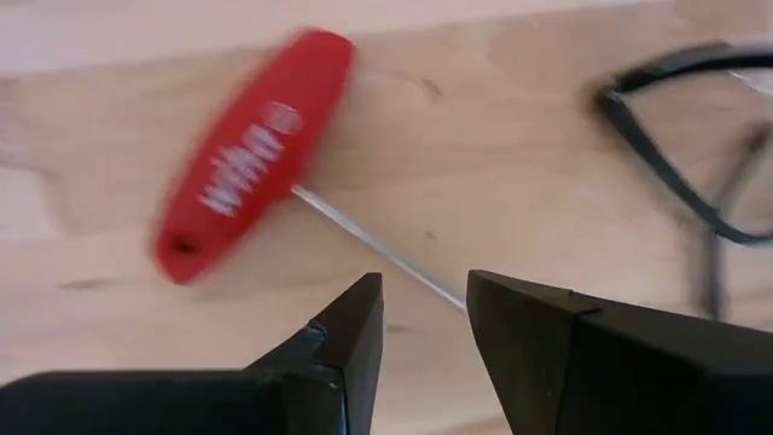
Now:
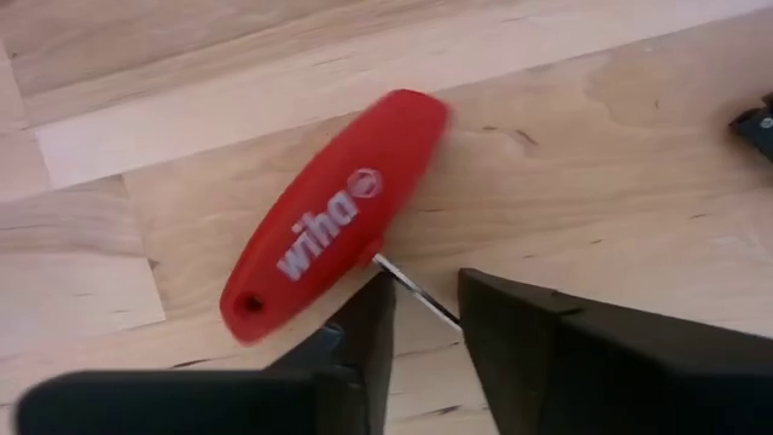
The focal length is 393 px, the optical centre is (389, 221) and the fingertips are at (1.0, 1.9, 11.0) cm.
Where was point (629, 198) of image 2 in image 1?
[514, 150]
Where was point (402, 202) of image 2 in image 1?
[318, 138]
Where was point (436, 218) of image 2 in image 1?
[347, 153]
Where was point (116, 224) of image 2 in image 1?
[9, 132]
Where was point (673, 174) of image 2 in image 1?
[549, 133]
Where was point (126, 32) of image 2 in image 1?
out of view
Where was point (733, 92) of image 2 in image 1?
[596, 71]
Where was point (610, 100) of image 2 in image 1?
[502, 64]
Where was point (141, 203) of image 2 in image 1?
[38, 112]
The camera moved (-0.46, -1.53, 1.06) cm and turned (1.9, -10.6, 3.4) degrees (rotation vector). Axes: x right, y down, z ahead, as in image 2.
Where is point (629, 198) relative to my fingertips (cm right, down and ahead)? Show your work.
In image 1: (514, 150)
Lens distortion: small
Without the rotation = (514, 150) rotated by (-1.9, 10.6, -3.4) degrees = (594, 148)
Shift in y = 148 − 198 = -50 px
Pixels from centre = 148 − 221 = -73 px
Depth = (focal length × move down − pixels from centre × move ahead) ÷ shift = (393 × (-1.53) − (-73) × 1.06) ÷ (-50) = (-601.29 − (-77.38)) ÷ (-50) = -523.91 ÷ (-50) = 10.5 cm
Right of the camera = (x − centre x) × depth ÷ focal length = (629 − 389) × 10.5 ÷ 393 = 6.4 cm
Down from the camera = (y − centre y) × depth ÷ focal length = (198 − 221) × 10.5 ÷ 393 = -0.6 cm
From the fingertips = (right, down, depth) − fingertips = (6.4, -0.6, 10.5) − (1.0, 1.9, 11.0) = (5.4, -2.5, -0.5) cm
Between the fingers? no
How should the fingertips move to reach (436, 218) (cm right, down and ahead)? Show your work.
In image 1: (347, 153)
Lens distortion: small
Without the rotation = (347, 153) rotated by (-1.9, 10.6, -3.4) degrees = (416, 167)
Shift in y = 167 − 218 = -51 px
Pixels from centre = 167 − 221 = -54 px
Depth = (focal length × move down − pixels from centre × move ahead) ÷ shift = (393 × (-1.53) − (-54) × 1.06) ÷ (-51) = (-601.29 − (-57.24)) ÷ (-51) = -544.05 ÷ (-51) = 10.7 cm
Right of the camera = (x − centre x) × depth ÷ focal length = (436 − 389) × 10.7 ÷ 393 = 1.3 cm
Down from the camera = (y − centre y) × depth ÷ focal length = (218 − 221) × 10.7 ÷ 393 = -0.1 cm
From the fingertips = (right, down, depth) − fingertips = (1.3, -0.1, 10.7) − (1.0, 1.9, 11.0) = (0.3, -2.0, -0.3) cm
Between the fingers? no
